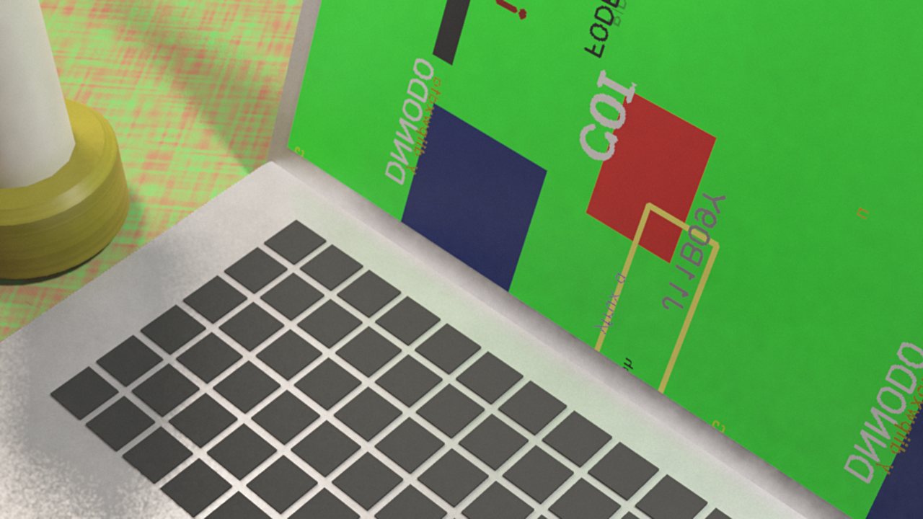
- what's the real distance the spot at (420, 96) to the spot at (54, 128)
Reply in plain English.
- Roughly 130 millimetres.
- What's the spatial distance between the spot at (394, 468) and the spot at (740, 16)? Reply in plain English.
- The distance is about 176 millimetres.
- What's the distance to the spot at (54, 128) from the camera position? Reply in plain English.
- About 559 millimetres.
- how far away is the spot at (230, 249) from the spot at (728, 393)
Reply in plain English.
- Best guess: 189 millimetres.
- Need the closer of the spot at (740, 16) and the spot at (420, 96) to the camera. Reply in plain English.
- The spot at (740, 16) is in front.
